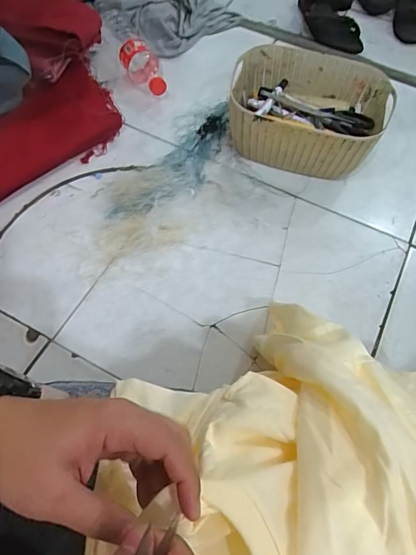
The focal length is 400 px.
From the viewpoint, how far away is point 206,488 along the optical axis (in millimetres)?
259

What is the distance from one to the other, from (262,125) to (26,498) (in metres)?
0.56

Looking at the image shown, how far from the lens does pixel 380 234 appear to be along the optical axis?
0.65 meters

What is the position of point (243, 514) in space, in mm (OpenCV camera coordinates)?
(23, 156, 264)

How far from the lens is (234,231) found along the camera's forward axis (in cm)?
64.8

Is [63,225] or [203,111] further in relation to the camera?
[203,111]

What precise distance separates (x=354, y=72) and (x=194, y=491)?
70.9 cm

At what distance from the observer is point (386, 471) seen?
0.28m

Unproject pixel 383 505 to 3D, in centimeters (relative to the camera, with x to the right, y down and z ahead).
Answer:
(12.0, 15.6, 27.4)

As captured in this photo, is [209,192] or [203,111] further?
[203,111]

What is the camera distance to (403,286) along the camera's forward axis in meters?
0.60

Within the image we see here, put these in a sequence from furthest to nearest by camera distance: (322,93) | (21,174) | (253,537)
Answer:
(322,93)
(21,174)
(253,537)

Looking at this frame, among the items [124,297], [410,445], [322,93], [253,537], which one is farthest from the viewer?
[322,93]

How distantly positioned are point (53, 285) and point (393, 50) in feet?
3.33

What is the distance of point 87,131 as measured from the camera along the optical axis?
69.3 cm

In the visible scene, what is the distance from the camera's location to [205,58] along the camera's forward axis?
85.6 cm

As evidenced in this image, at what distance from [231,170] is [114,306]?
31.3 cm

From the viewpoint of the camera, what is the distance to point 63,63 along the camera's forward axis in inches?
24.55

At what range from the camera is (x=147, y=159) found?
2.276ft

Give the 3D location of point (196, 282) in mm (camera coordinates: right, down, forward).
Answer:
(-18, 8, 599)

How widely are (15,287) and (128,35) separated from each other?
0.56 metres

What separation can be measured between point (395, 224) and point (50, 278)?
1.815 ft
